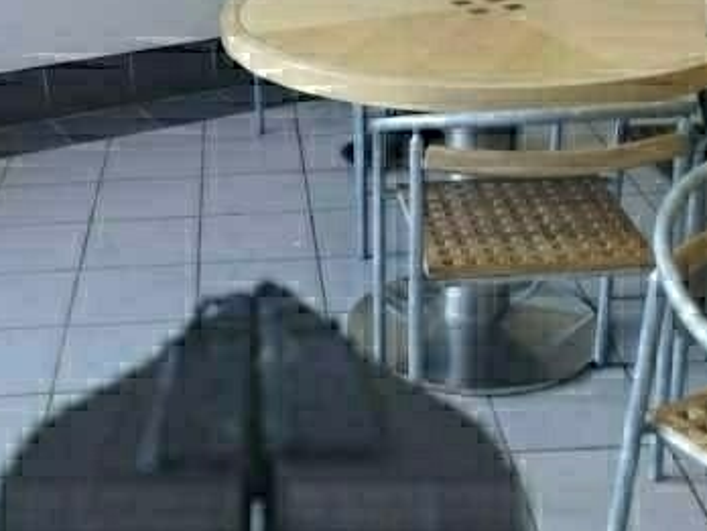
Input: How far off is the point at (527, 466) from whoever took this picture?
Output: Around 214cm
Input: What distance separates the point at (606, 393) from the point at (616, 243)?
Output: Around 39cm
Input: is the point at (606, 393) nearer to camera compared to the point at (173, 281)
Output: Yes
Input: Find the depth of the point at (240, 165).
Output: Around 331cm
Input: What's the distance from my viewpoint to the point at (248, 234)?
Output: Around 295cm
